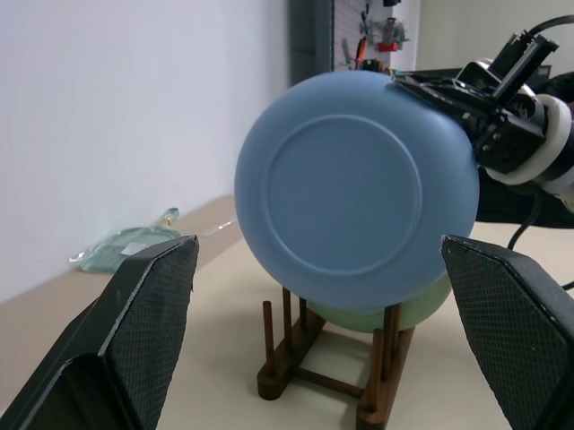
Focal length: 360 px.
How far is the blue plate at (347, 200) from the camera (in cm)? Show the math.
Actual size ≈ 16.1 cm
Edges: (288, 289), (415, 99)
Size in the image = √((415 − 288)² + (289 − 99)²) = 229 px
Distance from the camera = focal length × actual size ÷ size in the image = 360 × 16.1 ÷ 229 = 25.3 cm
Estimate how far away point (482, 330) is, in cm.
8.2
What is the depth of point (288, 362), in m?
0.34
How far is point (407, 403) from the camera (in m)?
0.30
